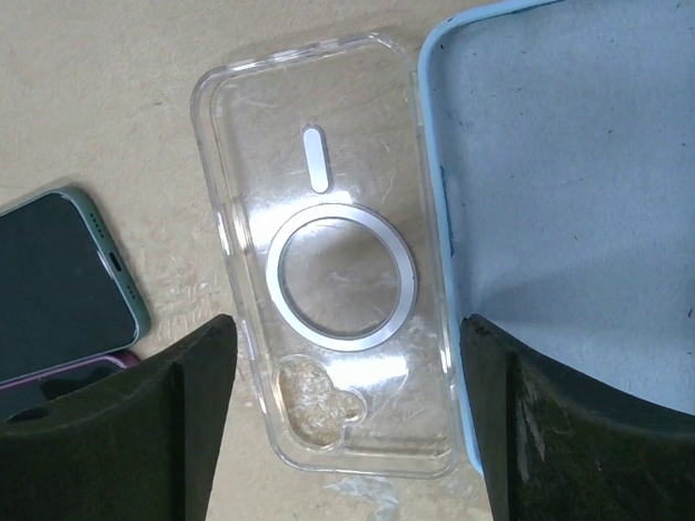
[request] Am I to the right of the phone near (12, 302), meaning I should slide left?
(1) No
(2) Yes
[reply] (2)
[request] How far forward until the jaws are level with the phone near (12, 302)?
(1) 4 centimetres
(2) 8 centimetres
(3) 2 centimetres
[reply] (1)
